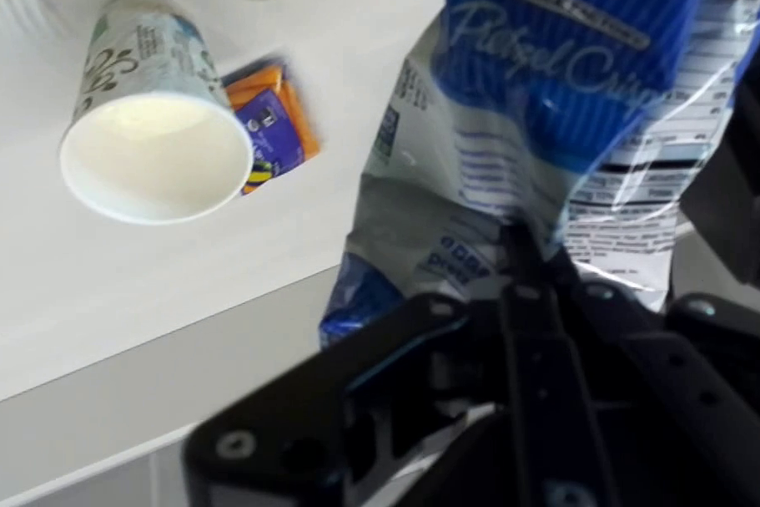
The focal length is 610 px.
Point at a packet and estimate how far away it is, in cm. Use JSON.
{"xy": [578, 58], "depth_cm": 12.0}
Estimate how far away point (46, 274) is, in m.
0.493
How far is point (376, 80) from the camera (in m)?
0.458
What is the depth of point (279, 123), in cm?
41.4
